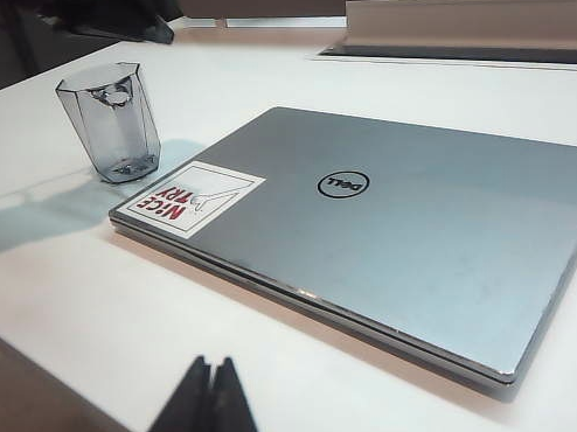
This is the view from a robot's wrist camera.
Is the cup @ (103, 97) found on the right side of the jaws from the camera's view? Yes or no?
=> No
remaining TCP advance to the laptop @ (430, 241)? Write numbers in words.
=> Twenty centimetres
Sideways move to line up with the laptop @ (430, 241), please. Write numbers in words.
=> Eleven centimetres to the right
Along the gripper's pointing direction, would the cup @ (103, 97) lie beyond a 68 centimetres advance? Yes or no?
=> No
